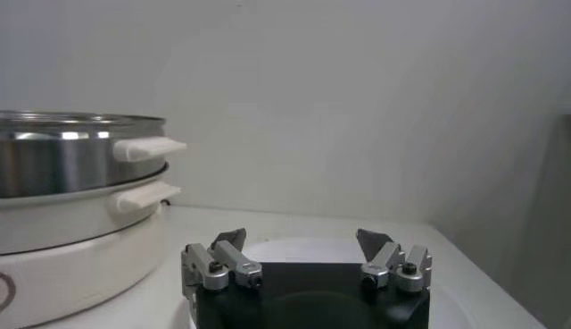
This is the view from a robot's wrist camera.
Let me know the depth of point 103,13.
The distance from the camera to point 103,13 is 65.1 cm.
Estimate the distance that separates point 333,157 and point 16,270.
The actual distance between point 333,157 and point 16,270 is close to 54.1 cm.
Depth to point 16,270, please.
Looking through the camera, point 16,270 is about 28.0 cm away.
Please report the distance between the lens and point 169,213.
In this image, the depth of point 169,213 is roughly 66.0 cm.
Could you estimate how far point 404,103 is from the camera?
Measured from the camera, point 404,103 is 63.0 cm away.
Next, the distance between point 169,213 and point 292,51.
Going straight from point 169,213 to point 292,51 covers 44.4 cm.
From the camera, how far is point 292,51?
Point 292,51 is at a depth of 63.0 cm.
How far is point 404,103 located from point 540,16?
A straight line from point 404,103 to point 540,16 would be 29.6 cm long.
